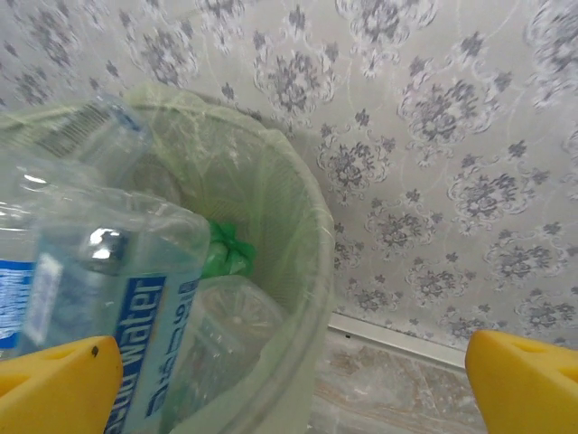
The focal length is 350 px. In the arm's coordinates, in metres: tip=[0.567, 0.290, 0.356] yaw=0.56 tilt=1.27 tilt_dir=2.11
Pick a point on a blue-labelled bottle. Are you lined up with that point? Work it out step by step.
Blue-labelled bottle: pixel (121, 257)
Going straight down, the gripper lands at: (289, 419)
Gap right in the image: about -0.062 m
Gap up in the image: about 0.042 m
Image right, in the arm's axes = (cos(yaw), sin(yaw)) = (cos(0.56), sin(0.56)) = (0.847, 0.531)
Image up, in the arm's axes = (-sin(yaw), cos(yaw)) = (-0.531, 0.847)
Move = gap right * image right + gap up * image up = -0.062 * (0.847, 0.531) + 0.042 * (-0.531, 0.847) = (-0.075, 0.003) m
New position = tip + move = (0.567, 0.290) + (-0.075, 0.003) = (0.492, 0.293) m
Length of the move = sqrt((-0.075)^2 + 0.003^2) = 0.075 m
Lined up (within 0.02 m)? 0.075 >= 0.02, so no
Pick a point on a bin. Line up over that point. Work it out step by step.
Bin: pixel (239, 174)
Going straight down, the gripper lands at: (289, 419)
Gap right in the image: about -0.034 m
Gap up in the image: about 0.170 m
Image right, in the arm's axes = (cos(yaw), sin(yaw)) = (cos(0.56), sin(0.56)) = (0.847, 0.531)
Image up, in the arm's axes = (-sin(yaw), cos(yaw)) = (-0.531, 0.847)
Move = gap right * image right + gap up * image up = -0.034 * (0.847, 0.531) + 0.170 * (-0.531, 0.847) = (-0.119, 0.126) m
New position = tip + move = (0.567, 0.290) + (-0.119, 0.126) = (0.448, 0.416) m
Length of the move = sqrt((-0.119)^2 + 0.126^2) = 0.173 m
Lined up already (within 0.02 m)? 0.173 >= 0.02, so no
